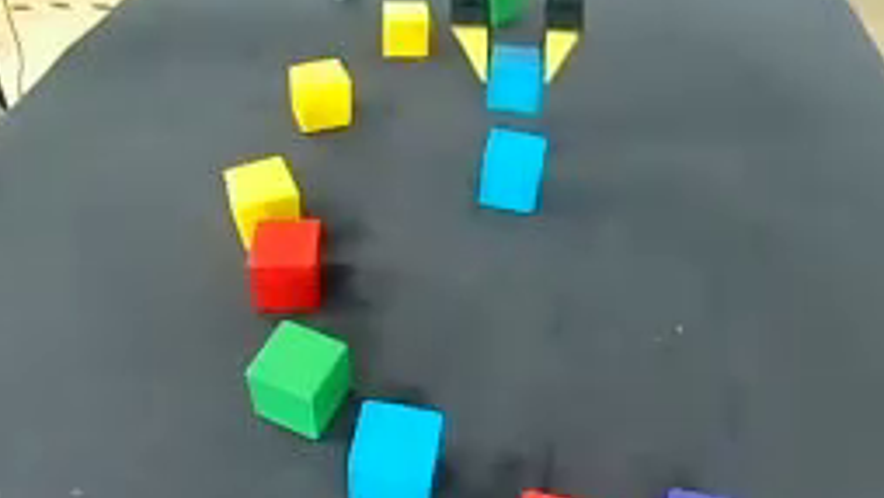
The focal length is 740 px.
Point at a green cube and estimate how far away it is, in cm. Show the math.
Pixel: (301, 374)
Endpoints: (275, 424), (319, 337)
Size in the image = √((319 - 275)² + (424 - 337)²) = 97 px
Real size ≈ 3.9 cm
Distance = focal length · real size / size in the image = 740 · 3.9 / 97 = 29.8 cm
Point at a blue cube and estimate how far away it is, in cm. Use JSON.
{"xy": [395, 437], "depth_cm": 25.9}
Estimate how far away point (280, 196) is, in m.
0.33
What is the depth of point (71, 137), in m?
0.40
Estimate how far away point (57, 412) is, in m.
0.28
